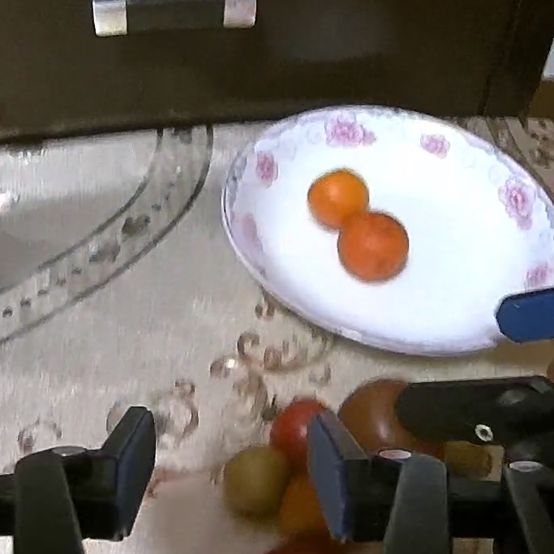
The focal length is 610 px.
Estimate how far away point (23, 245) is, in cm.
30.9
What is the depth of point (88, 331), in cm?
27.3
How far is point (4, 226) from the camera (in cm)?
31.7
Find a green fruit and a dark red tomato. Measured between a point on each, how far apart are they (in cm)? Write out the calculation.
Green fruit: at (255, 476), depth ≈ 20.8 cm
Dark red tomato: at (282, 428), depth ≈ 22.4 cm
Offset in the image plane ≈ 1.8 cm
Depth offset = 22.4 - 20.8 = 1.6 cm
Distance = √(offset in the image plane² + depth offset²) = √(1.8² + 1.6²) = 2.4 cm
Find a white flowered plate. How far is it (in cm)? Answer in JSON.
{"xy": [485, 230], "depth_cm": 31.6}
